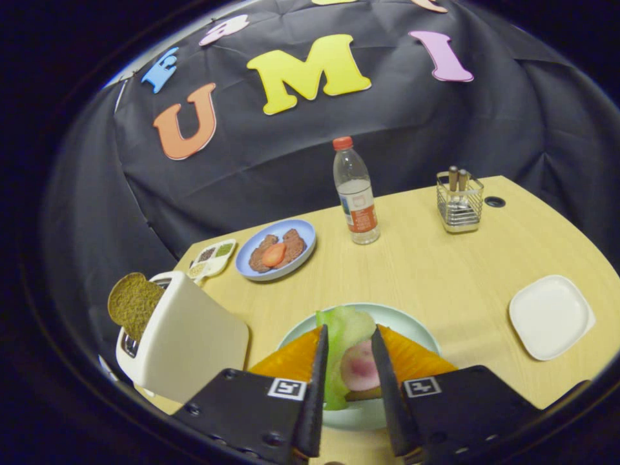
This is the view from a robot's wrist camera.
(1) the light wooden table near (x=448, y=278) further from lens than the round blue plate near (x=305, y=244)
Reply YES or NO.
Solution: NO.
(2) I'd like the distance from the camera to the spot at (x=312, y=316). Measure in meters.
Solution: ~0.261 m.
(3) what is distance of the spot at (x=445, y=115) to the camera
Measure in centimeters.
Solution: ~47.0 cm.
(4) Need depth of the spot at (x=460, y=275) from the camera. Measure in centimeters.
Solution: ~25.3 cm.
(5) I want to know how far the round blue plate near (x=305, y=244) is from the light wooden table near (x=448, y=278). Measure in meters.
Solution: ~0.302 m.
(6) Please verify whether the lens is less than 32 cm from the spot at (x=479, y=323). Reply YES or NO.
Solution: YES.
